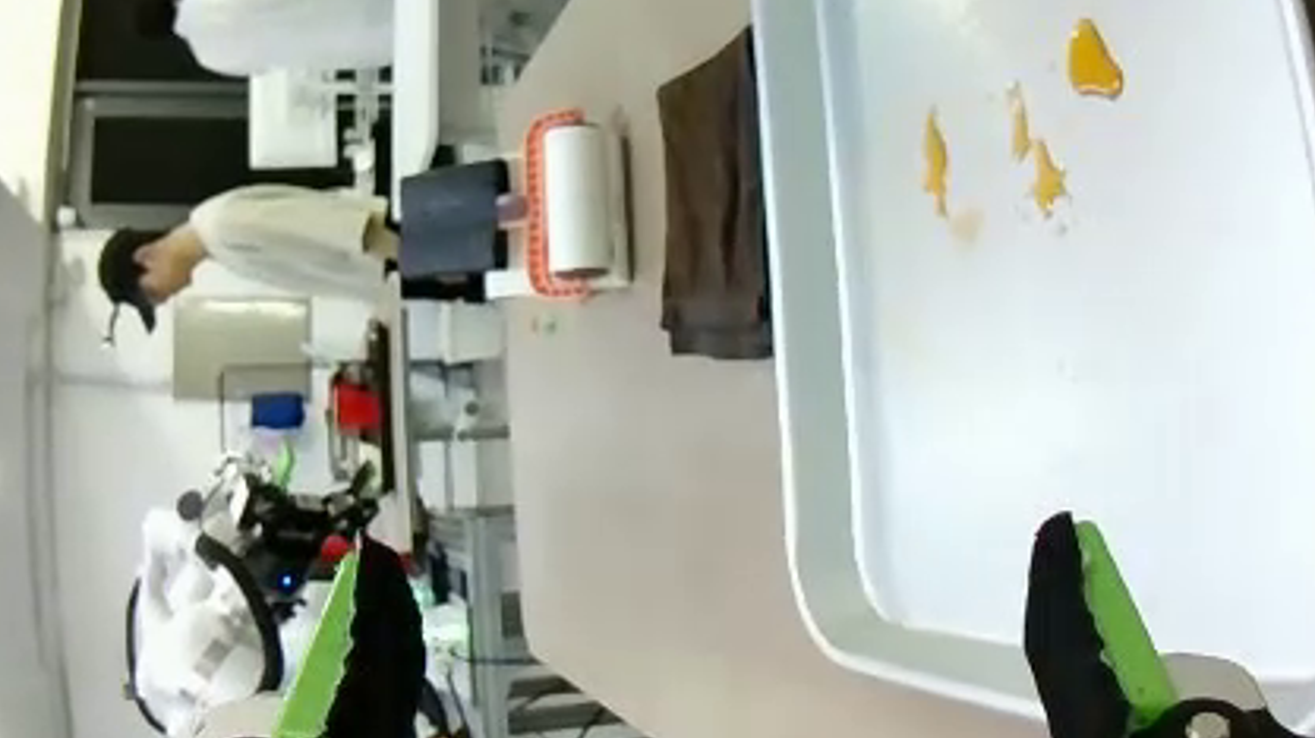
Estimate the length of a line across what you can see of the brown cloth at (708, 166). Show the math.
Actual size ≈ 16.6 cm
Edges: (704, 63), (718, 356)
Size in pixels = √((718 − 704)² + (356 − 63)²) = 293 px
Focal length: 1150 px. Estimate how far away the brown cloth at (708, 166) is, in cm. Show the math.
Distance from the camera = focal length × actual size / size in pixels = 1150 × 16.6 / 293 = 65.2 cm
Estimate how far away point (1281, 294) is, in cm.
27.1
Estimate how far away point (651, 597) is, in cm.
77.7
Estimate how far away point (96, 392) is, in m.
5.00
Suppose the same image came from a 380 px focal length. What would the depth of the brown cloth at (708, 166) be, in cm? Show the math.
Distance from the camera = focal length × actual size / size in pixels = 380 × 16.6 / 293 = 21.5 cm
